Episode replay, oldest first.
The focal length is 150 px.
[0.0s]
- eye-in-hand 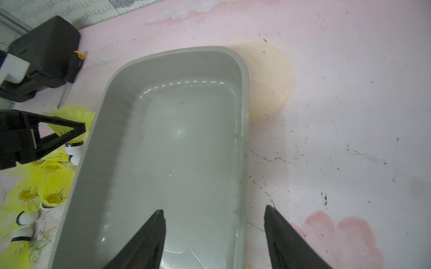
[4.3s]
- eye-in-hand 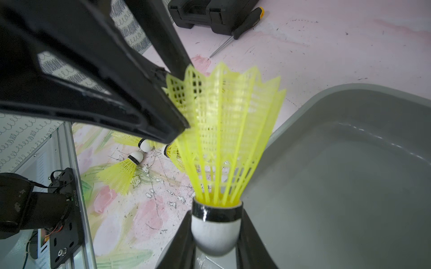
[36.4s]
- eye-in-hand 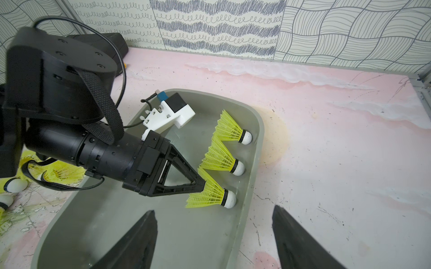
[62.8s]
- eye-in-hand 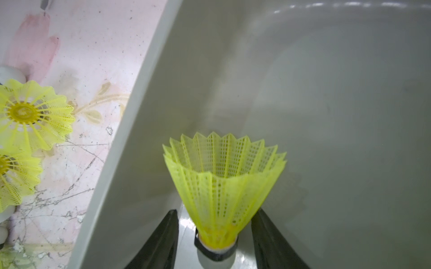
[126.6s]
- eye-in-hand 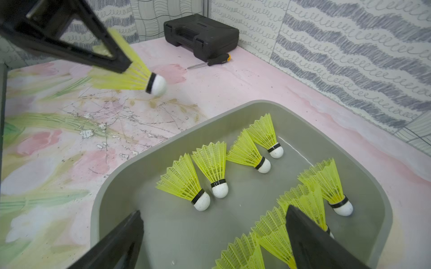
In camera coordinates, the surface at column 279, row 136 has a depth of 33 cm.
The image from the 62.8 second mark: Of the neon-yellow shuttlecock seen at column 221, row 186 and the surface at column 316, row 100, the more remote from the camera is the surface at column 316, row 100.
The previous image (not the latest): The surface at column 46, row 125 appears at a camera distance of 18 cm.
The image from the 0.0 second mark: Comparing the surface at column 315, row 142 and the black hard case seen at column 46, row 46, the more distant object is the black hard case seen at column 46, row 46.
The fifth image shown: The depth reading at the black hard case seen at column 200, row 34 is 51 cm.
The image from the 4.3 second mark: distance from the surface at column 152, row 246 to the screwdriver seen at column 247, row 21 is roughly 47 cm
